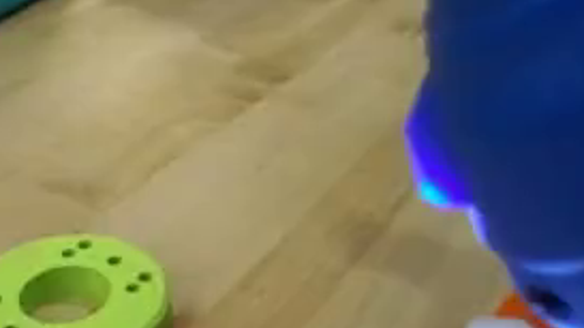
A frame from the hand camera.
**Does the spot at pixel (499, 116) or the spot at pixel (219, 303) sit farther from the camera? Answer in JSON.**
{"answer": "spot at pixel (219, 303)"}

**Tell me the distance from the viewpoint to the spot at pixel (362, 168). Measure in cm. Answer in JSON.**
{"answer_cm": 50.3}

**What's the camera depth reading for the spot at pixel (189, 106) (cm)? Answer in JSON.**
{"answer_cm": 55.4}

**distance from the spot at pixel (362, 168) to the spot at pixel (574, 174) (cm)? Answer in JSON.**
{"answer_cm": 40.1}

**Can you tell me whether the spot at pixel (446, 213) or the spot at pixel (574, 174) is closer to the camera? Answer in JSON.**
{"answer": "spot at pixel (574, 174)"}

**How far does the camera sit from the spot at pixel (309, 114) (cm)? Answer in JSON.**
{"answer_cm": 55.3}

